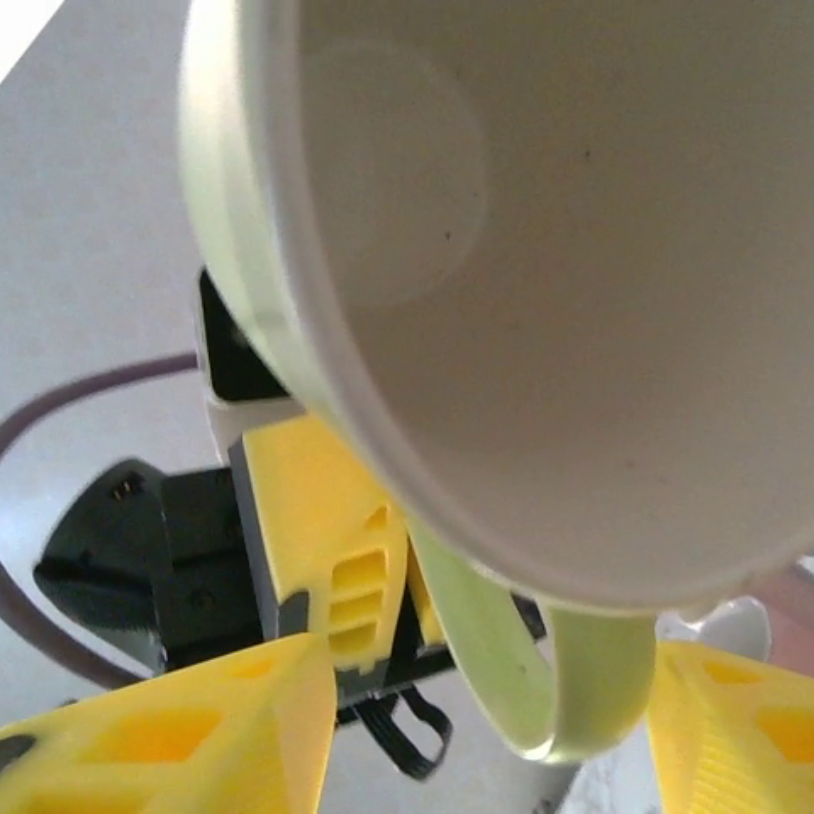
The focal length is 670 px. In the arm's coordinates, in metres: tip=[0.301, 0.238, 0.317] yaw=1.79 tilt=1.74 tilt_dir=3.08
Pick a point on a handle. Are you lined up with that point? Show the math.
Handle: pixel (597, 679)
Spot straight below the gripper: (517, 685)
Error right in the image ≈ 0.014 m
Error up in the image ≈ -0.020 m
Image right, in the arm's axes = (cos(yaw), sin(yaw)) = (cos(1.79), sin(1.79)) = (-0.217, 0.976)
Image up, in the arm's axes = (-sin(yaw), cos(yaw)) = (-0.976, -0.217)
Move = error right · image right + error up · image up = 0.014 · (-0.217, 0.976) + (-0.020) · (-0.976, -0.217) = (0.016, 0.018) m
New position = tip + move = (0.301, 0.238) + (0.016, 0.018) = (0.317, 0.256) m
Distance to move = √(0.016² + 0.018²) = 0.024 m
Lined up (within 0.02 m)? 0.024 ≥ 0.02, so no
